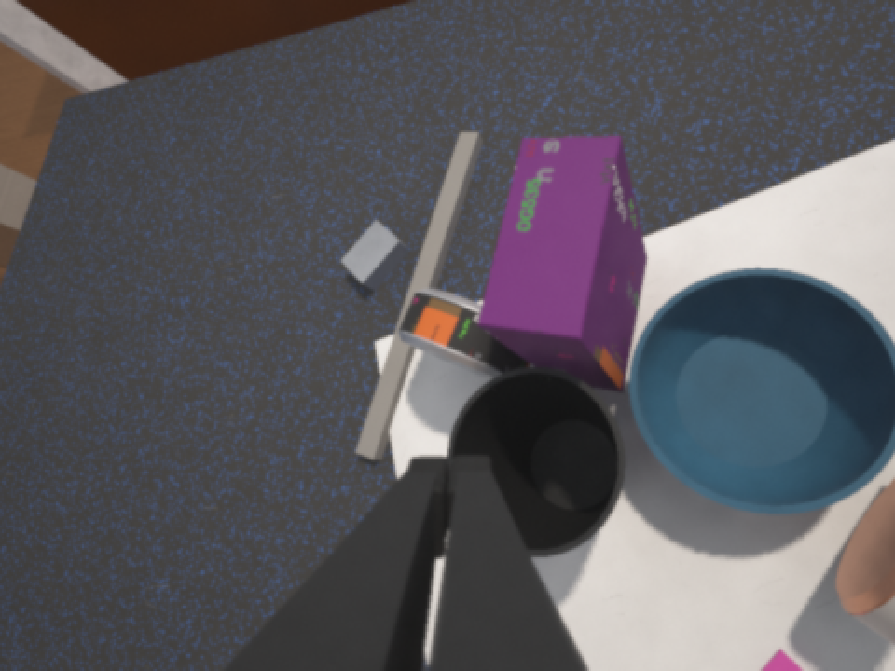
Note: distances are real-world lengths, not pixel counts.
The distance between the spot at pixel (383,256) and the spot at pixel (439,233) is 5 centimetres.
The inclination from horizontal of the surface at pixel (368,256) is 1 deg.
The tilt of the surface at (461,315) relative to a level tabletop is 17 deg.
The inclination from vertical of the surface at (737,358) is 90 deg.
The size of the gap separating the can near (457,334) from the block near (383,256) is 8 centimetres.
